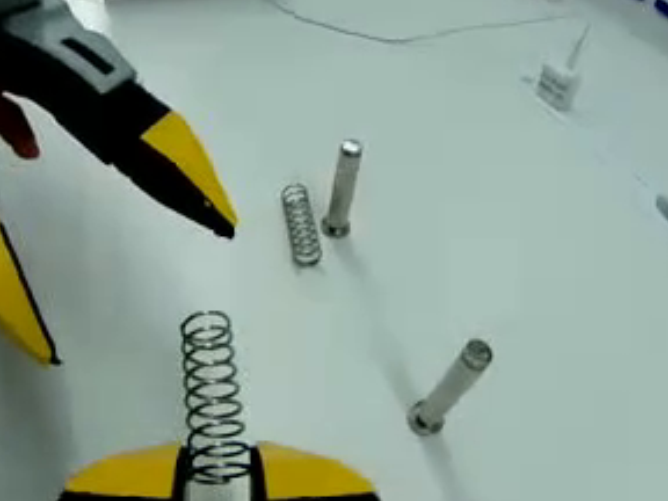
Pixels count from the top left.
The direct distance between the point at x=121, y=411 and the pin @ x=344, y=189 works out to 154 millimeters.
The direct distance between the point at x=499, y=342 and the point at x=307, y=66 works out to 298 millimeters.
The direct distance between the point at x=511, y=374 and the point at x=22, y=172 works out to 317 millimeters.
